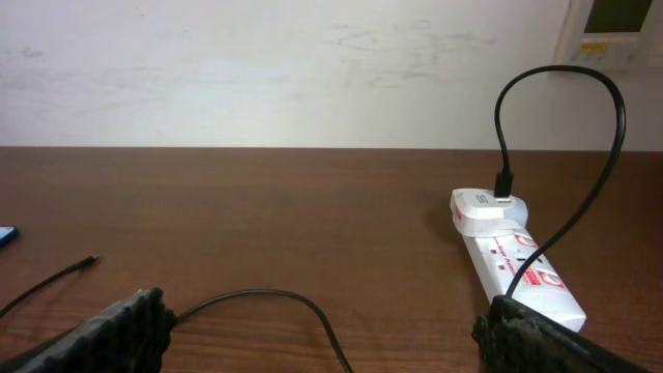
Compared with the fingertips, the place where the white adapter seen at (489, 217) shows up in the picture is higher.
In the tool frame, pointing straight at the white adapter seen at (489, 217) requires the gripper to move down.
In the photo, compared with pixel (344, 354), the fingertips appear higher.
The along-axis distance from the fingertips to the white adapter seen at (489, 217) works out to 22.3 cm.
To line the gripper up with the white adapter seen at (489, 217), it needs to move 16.1 cm right.
